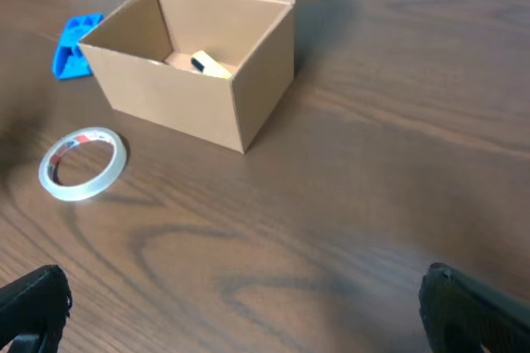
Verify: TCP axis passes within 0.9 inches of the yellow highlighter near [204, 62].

nope

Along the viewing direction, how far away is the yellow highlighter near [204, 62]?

18.4 inches

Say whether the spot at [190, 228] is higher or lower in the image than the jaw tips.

higher

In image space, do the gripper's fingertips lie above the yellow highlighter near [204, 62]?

nope

